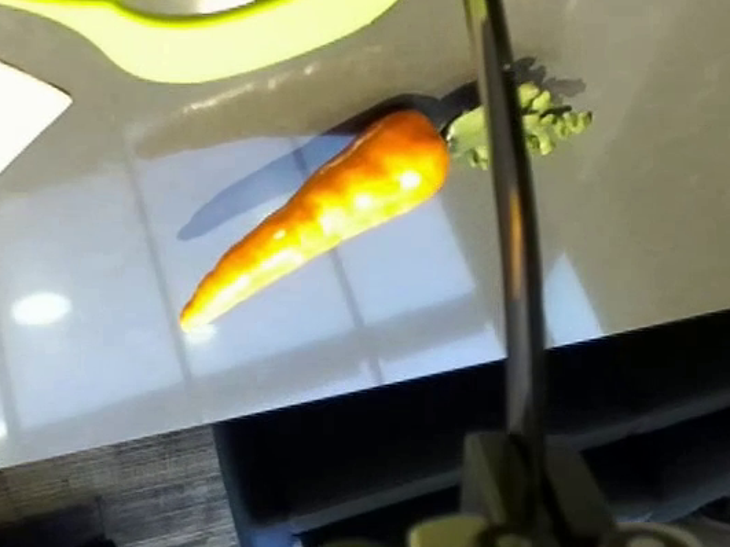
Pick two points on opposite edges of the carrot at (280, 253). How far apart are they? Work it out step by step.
Real size ≈ 13.9 cm
Endpoints: (186, 327), (438, 132)
Apparent size = √((438 − 186)² + (327 − 132)²) = 319 px
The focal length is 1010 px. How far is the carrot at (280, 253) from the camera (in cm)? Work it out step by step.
Depth = focal length × real size ÷ apparent size = 1010 × 13.9 ÷ 319 = 44.0 cm
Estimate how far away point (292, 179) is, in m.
0.467
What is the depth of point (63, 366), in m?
0.552
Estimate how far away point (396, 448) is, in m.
1.970
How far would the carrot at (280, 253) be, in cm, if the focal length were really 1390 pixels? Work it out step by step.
Depth = focal length × real size ÷ apparent size = 1390 × 13.9 ÷ 319 = 60.6 cm
